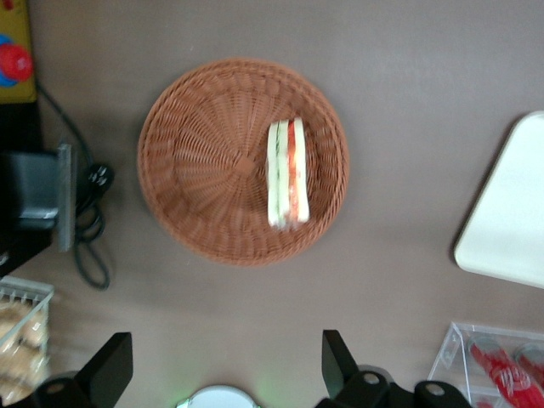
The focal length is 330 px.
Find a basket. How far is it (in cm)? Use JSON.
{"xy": [204, 161], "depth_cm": 48.9}
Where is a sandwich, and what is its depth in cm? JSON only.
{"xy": [288, 173], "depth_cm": 41.6}
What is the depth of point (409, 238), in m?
0.549
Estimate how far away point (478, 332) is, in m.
0.616
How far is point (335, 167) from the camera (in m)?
0.461
